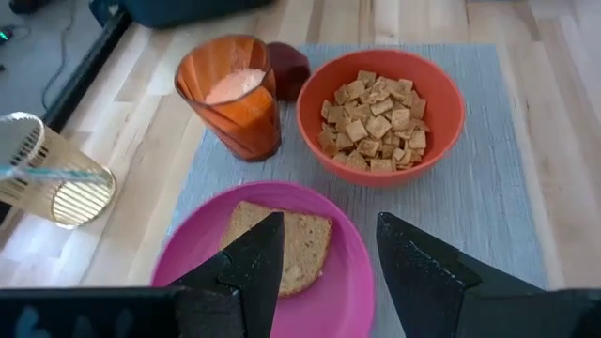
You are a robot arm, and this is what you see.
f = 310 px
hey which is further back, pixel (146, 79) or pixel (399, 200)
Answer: pixel (146, 79)
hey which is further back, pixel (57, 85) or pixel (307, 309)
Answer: pixel (57, 85)
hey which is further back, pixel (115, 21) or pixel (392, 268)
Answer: pixel (115, 21)
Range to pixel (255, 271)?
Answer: 2.6 inches
